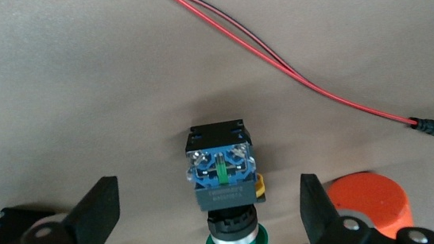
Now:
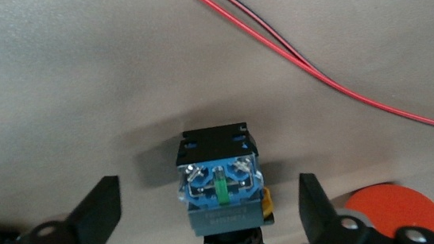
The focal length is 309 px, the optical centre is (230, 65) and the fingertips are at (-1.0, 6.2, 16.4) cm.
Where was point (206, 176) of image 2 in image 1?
[210, 161]
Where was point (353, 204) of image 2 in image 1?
[334, 190]
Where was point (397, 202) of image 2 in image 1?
[372, 188]
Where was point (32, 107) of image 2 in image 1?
[70, 107]
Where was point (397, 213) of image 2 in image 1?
[372, 197]
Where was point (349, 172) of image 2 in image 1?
[330, 162]
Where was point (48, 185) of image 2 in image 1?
[80, 172]
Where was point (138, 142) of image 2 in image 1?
[155, 135]
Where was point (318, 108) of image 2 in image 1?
[302, 107]
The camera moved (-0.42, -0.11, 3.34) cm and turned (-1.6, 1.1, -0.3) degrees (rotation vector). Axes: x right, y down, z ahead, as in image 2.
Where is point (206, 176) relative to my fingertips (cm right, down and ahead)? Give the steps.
In image 1: (210, 161)
Lens distortion: small
Corrected for the turn = (210, 161) rotated by (1.6, -1.1, 0.3) degrees = (204, 152)
Parallax in y = 152 - 176 = -24 px
Pixels from centre = 152 - 65 = 87 px
Depth = (focal length × move down - pixels from centre × move ahead) / parallax = (309 × (-0.11) - 87 × 3.34) / (-24) = (-33.99 - 290.58) / (-24) = -324.57 / (-24) = 13.5 cm
Right of the camera = (x - centre x) × depth / focal length = (206 - 230) × 13.5 / 309 = -1.0 cm
Down from the camera = (y - centre y) × depth / focal length = (176 - 65) × 13.5 / 309 = 4.8 cm
Offset = (right, down, depth) - fingertips = (-1.0, 4.8, 13.5) - (-1.0, 6.2, 16.4) = (0.0, -1.4, -2.9) cm
Is that point where the fingertips would close? maybe
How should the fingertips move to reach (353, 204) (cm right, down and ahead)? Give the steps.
In image 1: (334, 190)
Lens distortion: small
Corrected for the turn = (334, 190) rotated by (1.6, -1.1, 0.3) degrees = (326, 180)
Parallax in x = 326 - 353 = -27 px
Pixels from centre = 326 - 230 = 96 px
Depth = (focal length × move right - pixels from centre × move ahead) / parallax = (309 × (-0.42) - 96 × 3.34) / (-27) = (-129.78 - 320.64) / (-27) = -450.42 / (-27) = 16.7 cm
Right of the camera = (x - centre x) × depth / focal length = (353 - 230) × 16.7 / 309 = 6.6 cm
Down from the camera = (y - centre y) × depth / focal length = (204 - 65) × 16.7 / 309 = 7.5 cm
Offset = (right, down, depth) - fingertips = (6.6, 7.5, 16.7) - (-1.0, 6.2, 16.4) = (7.6, 1.3, 0.3) cm
Is that point where the fingertips would close? no
